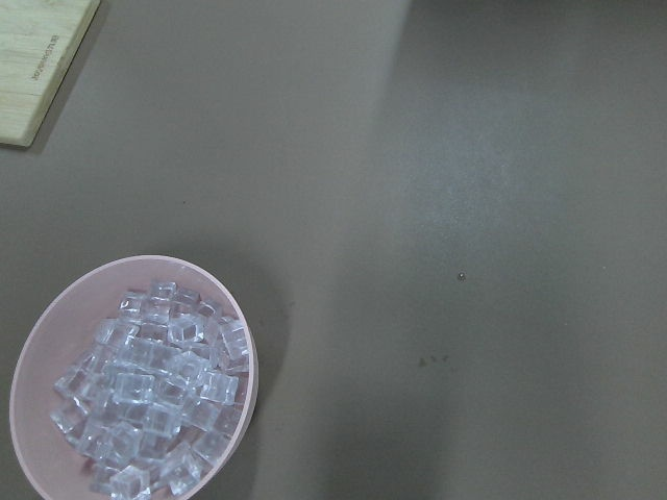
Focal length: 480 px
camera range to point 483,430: 40.5 centimetres.
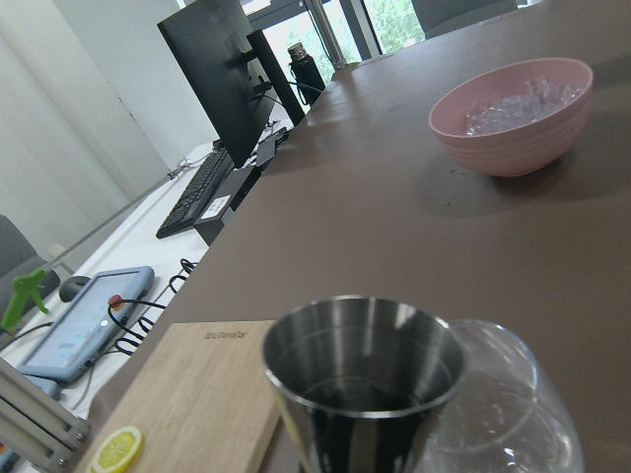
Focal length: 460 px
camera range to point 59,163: 247.8 centimetres.
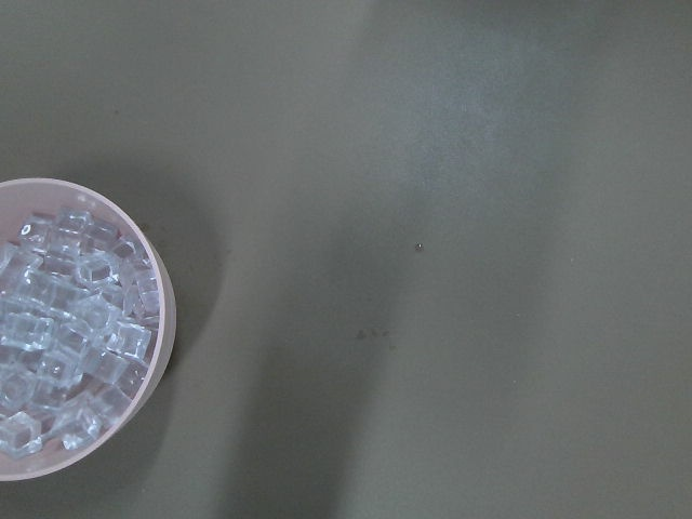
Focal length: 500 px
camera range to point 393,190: 43.2 centimetres.
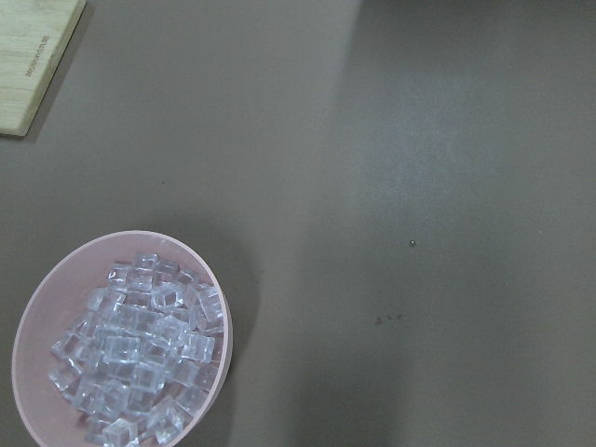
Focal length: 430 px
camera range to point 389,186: 47.6 centimetres.
